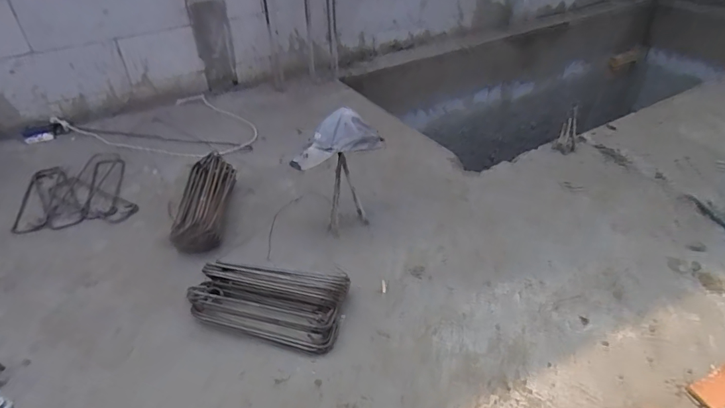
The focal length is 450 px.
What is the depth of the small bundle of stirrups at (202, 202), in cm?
149.1
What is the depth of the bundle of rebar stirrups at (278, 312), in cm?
116.9
